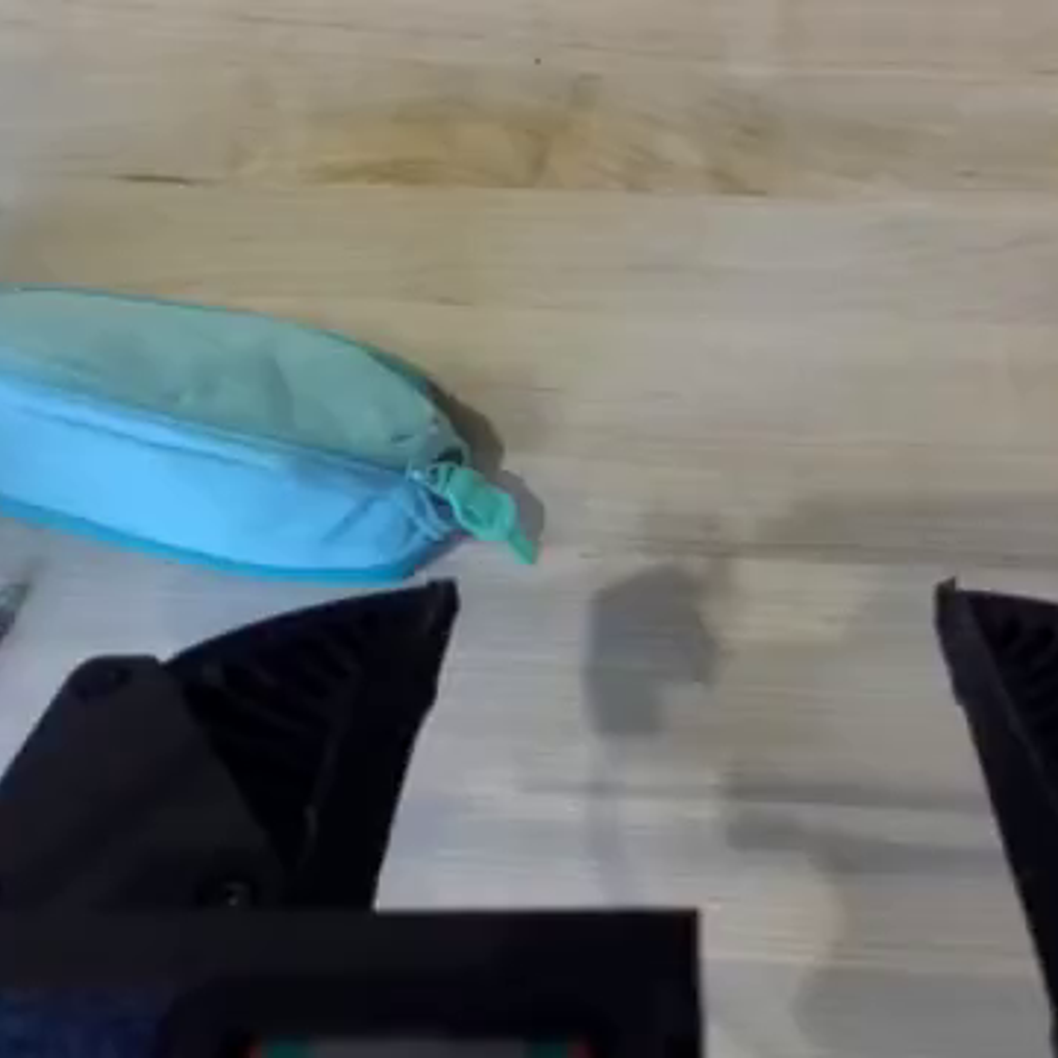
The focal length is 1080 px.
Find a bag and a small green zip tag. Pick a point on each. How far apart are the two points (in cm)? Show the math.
Bag: at (192, 430), depth ~ 32.1 cm
Small green zip tag: at (480, 501), depth ~ 36.5 cm
Difference across the image ~ 8.0 cm
Depth difference = 36.5 - 32.1 = 4.4 cm
Straight-line distance = sqrt(difference across the image**2 + depth difference**2) = sqrt(8.0**2 + 4.4**2) = 9.1 cm
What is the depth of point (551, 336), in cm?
40.6
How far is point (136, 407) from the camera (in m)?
0.320
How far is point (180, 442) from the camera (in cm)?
32.2
